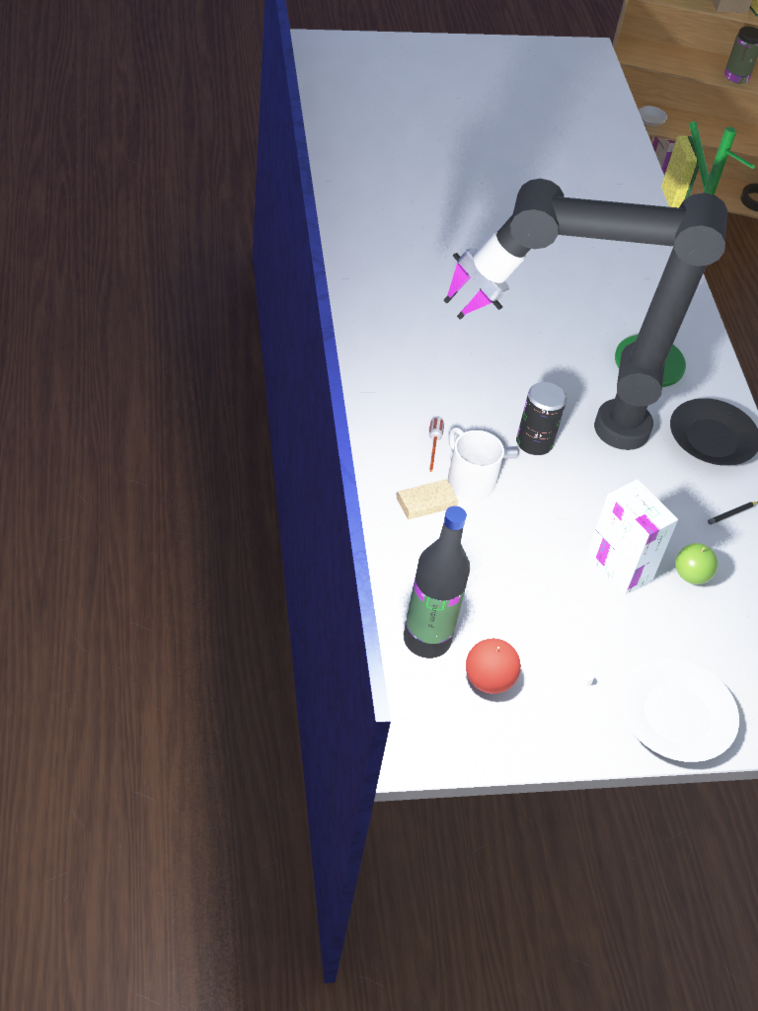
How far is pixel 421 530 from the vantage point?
91.57 inches

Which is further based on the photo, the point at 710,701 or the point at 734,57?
the point at 734,57

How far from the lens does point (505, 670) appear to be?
2085 mm

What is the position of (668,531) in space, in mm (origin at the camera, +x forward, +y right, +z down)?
(2204, 451, 41)

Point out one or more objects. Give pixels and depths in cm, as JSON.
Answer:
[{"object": "bottle", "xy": [438, 589], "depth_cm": 203.2}, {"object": "plate", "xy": [679, 710], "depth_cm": 214.7}]

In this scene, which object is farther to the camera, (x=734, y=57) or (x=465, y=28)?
(x=465, y=28)

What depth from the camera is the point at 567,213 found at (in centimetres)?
220.9

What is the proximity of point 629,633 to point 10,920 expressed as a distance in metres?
1.217

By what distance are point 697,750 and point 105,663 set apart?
1301mm

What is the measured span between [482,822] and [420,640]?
0.753 metres

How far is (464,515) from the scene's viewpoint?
6.428ft

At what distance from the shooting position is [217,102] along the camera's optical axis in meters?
4.173

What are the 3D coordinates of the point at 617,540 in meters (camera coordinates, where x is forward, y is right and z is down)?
(2.240, 0.377, 0.055)

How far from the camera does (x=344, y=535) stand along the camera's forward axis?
2.091 m

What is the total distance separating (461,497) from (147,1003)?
1.033 meters

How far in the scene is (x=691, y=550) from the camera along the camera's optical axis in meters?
2.282

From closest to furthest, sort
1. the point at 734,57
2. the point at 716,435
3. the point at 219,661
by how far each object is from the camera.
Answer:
the point at 716,435 → the point at 219,661 → the point at 734,57

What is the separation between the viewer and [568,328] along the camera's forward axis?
2683 millimetres
